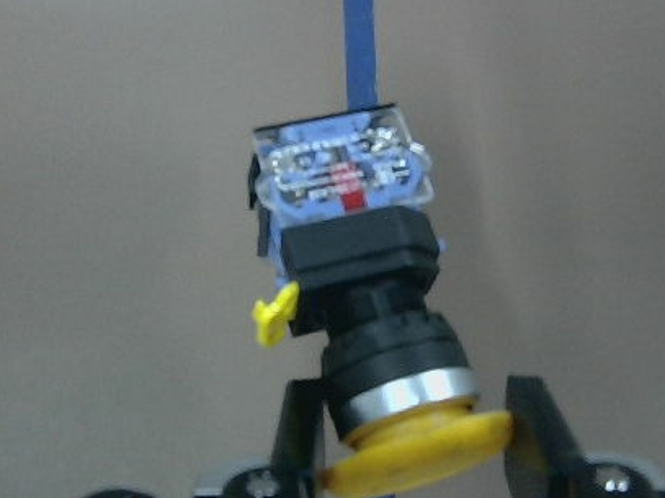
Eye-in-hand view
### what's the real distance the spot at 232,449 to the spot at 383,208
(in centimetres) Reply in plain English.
They're about 10.1 cm apart.

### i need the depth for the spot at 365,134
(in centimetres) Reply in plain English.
Estimated at 16.8 cm.

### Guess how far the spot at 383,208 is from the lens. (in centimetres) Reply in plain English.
The depth is 15.6 cm.

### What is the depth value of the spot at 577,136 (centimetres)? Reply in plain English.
Its depth is about 24.2 cm.

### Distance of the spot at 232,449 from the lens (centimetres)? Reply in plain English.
Estimated at 22.1 cm.

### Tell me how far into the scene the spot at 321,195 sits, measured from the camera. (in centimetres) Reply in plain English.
Roughly 15.8 cm from the viewpoint.

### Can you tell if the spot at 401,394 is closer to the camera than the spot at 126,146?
yep

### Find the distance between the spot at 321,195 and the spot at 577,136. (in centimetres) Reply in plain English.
About 11.9 cm.

